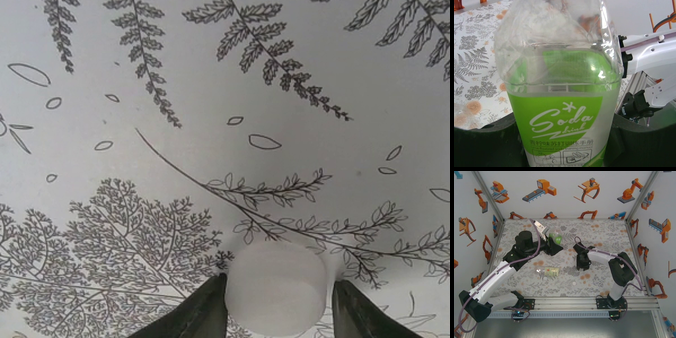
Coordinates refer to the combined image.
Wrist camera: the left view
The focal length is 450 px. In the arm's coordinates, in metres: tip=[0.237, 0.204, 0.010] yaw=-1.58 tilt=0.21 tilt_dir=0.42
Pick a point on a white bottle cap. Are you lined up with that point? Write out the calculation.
White bottle cap: at (278, 286)
Where the gripper would land: (278, 287)
Gap right in the picture ≈ 0.000 m
Gap up in the picture ≈ 0.010 m
Picture right, in the arm's axes = (cos(yaw), sin(yaw)) = (cos(-1.58), sin(-1.58)) = (-0.009, -1.000)
Picture up, in the arm's axes = (-sin(yaw), cos(yaw)) = (1.000, -0.009)
Move = gap right × picture right + gap up × picture up = 0.000 × (-0.009, -1.000) + 0.010 × (1.000, -0.009) = (0.010, 0.000) m
Target = tip + move = (0.237, 0.204) + (0.010, 0.000) = (0.247, 0.204) m
Distance to move = √(0.010² + 0.000²) = 0.010 m
Lined up (within 0.02 m)? 0.010 < 0.02, so yes
